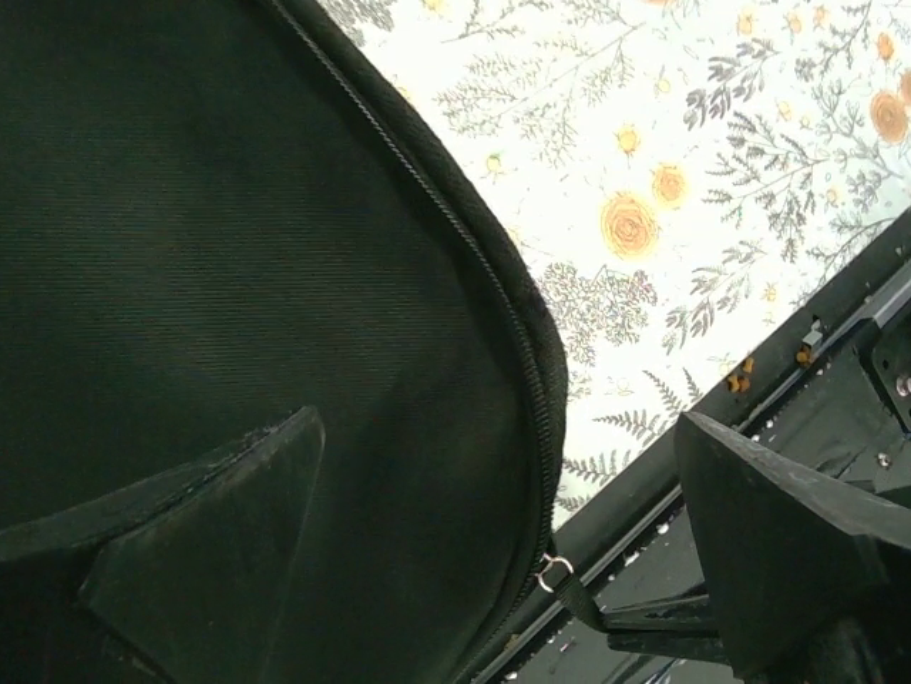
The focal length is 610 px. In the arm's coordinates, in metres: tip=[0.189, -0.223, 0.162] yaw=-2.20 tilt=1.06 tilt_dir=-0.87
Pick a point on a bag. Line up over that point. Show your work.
Bag: pixel (211, 257)
Where the gripper would land: (456, 426)
Error right in the picture ≈ -0.067 m
Error up in the picture ≈ 0.046 m
Picture right, in the arm's axes = (cos(yaw), sin(yaw)) = (cos(-2.20), sin(-2.20)) = (-0.589, -0.808)
Picture up, in the arm's axes = (-sin(yaw), cos(yaw)) = (0.808, -0.589)
Move = error right × picture right + error up × picture up = -0.067 × (-0.589, -0.808) + 0.046 × (0.808, -0.589) = (0.077, 0.027) m
New position = tip + move = (0.189, -0.223) + (0.077, 0.027) = (0.266, -0.196) m
Distance to move = √(0.077² + 0.027²) = 0.082 m
Lined up before the move (within 0.02 m)? 0.082 ≥ 0.02, so no
